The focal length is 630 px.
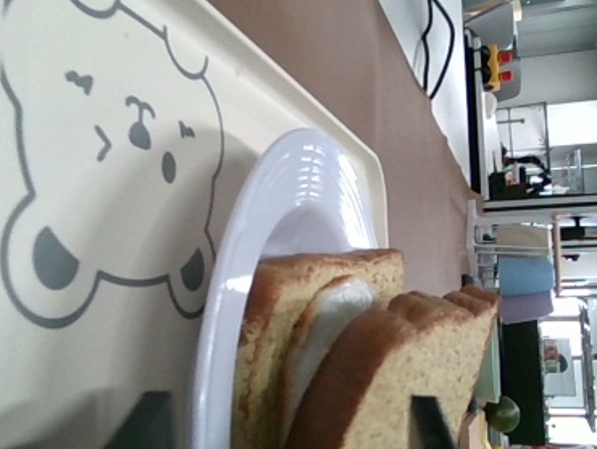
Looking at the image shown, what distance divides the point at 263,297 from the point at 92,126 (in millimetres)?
78

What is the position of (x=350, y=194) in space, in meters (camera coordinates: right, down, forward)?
(0.026, -0.015, 0.306)

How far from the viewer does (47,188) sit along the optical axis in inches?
6.43

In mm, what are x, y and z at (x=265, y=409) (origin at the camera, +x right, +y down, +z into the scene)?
(-11, 61, 208)

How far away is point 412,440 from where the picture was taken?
0.149 metres

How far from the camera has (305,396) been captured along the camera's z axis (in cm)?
20.8

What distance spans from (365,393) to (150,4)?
14.6cm

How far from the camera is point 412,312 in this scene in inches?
8.93

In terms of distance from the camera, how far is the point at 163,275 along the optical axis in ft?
0.691

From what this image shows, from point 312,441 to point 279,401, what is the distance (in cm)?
2.1

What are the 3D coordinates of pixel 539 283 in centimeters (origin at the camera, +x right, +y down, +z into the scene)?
(47.4, 11.6, 120.6)

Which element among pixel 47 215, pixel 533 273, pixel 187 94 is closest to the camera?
pixel 47 215

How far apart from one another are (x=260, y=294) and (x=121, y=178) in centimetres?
5.9

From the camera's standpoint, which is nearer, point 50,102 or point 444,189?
point 50,102

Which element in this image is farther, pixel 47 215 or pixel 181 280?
pixel 181 280

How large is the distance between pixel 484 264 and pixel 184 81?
110.5 centimetres

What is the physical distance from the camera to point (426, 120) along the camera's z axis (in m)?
0.797

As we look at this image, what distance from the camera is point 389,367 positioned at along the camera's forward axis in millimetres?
204

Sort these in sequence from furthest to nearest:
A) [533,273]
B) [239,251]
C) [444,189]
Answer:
1. [533,273]
2. [444,189]
3. [239,251]

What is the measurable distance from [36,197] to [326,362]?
105 mm

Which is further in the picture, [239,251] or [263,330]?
[263,330]

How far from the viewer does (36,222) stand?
0.522ft

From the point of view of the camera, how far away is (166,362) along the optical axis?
21.0cm
